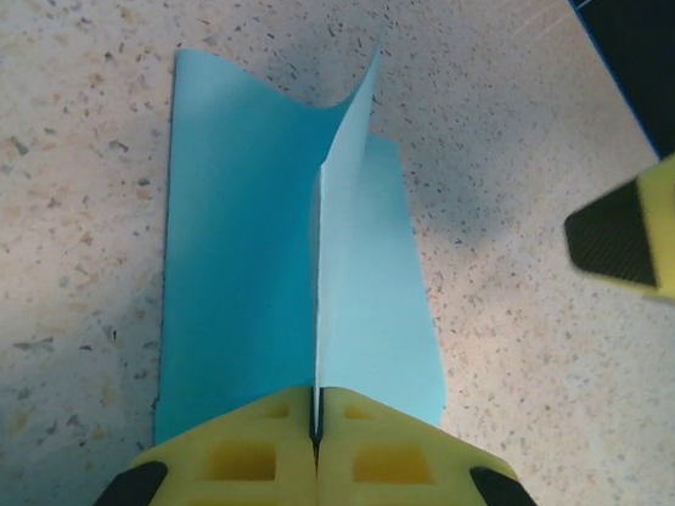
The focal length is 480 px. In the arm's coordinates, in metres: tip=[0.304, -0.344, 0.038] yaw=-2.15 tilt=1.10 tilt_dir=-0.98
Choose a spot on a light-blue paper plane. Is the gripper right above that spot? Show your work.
Light-blue paper plane: at (296, 287)
Going straight down, the gripper lands at: (248, 425)
Offset right in the image ≈ 0.011 m
Offset up in the image ≈ 0.038 m
Image right, in the arm's axes = (cos(yaw), sin(yaw)) = (cos(-2.15), sin(-2.15)) = (-0.547, -0.837)
Image up, in the arm's axes = (-sin(yaw), cos(yaw)) = (0.837, -0.547)
Move = offset right · image right + offset up · image up = 0.011 · (-0.547, -0.837) + 0.038 · (0.837, -0.547) = (0.026, -0.030) m
Target = tip + move = (0.304, -0.344) + (0.026, -0.030) = (0.330, -0.374) m
Distance to move = √(0.026² + (-0.030)²) = 0.040 m
Lined up (within 0.02 m)? 0.040 ≥ 0.02, so no
